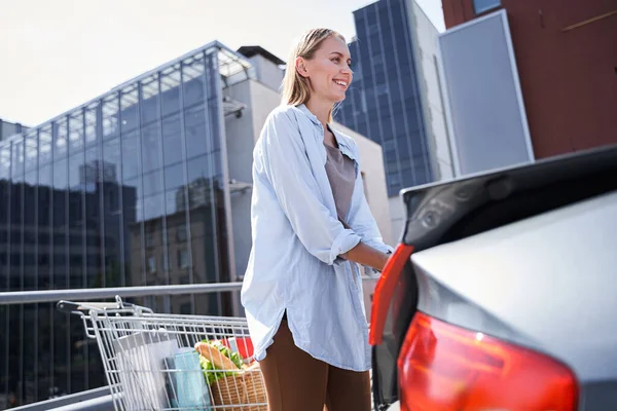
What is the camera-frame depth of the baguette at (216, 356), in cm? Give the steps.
Opposite edges: (198, 342), (232, 370)
Actual span across the view ≈ 17.2 cm
Apparent span = √((232 − 198)² + (370 − 342)²) = 44 px
Focal length ≈ 490 px
Depth = focal length × actual span ÷ apparent span = 490 × 17.2 ÷ 44 = 191.5 cm
